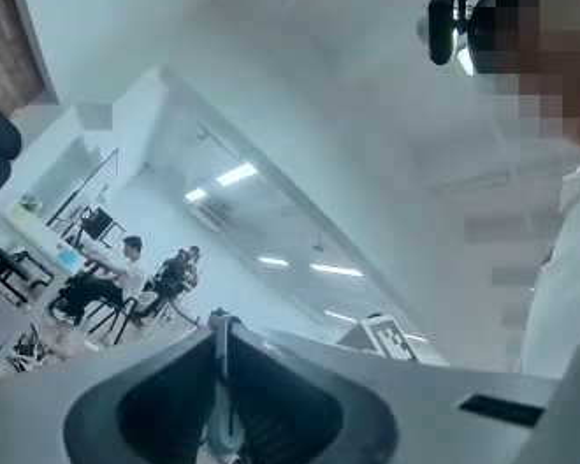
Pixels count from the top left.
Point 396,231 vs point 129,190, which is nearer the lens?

point 396,231

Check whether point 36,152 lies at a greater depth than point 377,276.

No

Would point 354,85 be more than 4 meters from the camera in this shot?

No

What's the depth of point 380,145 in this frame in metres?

2.6

